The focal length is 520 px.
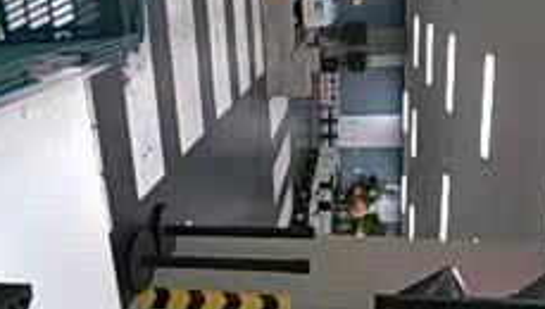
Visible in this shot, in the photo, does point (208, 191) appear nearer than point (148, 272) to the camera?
No

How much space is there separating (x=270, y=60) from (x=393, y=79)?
8579 millimetres

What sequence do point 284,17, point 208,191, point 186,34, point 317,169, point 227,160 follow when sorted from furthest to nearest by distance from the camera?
point 317,169, point 284,17, point 227,160, point 208,191, point 186,34

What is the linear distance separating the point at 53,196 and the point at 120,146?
1927 mm

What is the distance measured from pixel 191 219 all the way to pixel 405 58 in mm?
11773

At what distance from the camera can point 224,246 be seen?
11.237 ft

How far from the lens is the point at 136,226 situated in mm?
2697

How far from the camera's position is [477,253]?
303.6 centimetres

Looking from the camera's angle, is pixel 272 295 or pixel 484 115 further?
pixel 484 115

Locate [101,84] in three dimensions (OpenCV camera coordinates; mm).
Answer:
(-780, -319, 2275)

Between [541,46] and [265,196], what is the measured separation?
349.1cm

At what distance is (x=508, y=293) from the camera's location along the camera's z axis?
263.7 centimetres

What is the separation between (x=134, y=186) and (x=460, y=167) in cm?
630.4

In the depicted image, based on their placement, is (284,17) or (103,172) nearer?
(103,172)

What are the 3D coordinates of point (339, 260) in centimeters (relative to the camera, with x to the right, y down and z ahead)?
(37.0, 60.2, 301.4)

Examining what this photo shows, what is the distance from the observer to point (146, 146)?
2.81 m

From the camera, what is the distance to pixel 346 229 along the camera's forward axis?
11.13 m

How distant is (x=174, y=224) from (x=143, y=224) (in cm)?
30.6

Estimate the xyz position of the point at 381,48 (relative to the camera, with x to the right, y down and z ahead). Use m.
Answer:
(2.953, -2.911, 14.358)

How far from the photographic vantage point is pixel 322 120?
1474.4 cm

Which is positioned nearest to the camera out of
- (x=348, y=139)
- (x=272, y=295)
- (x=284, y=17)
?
(x=272, y=295)

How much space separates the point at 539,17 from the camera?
4.65 meters

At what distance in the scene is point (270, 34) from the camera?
683.2 cm
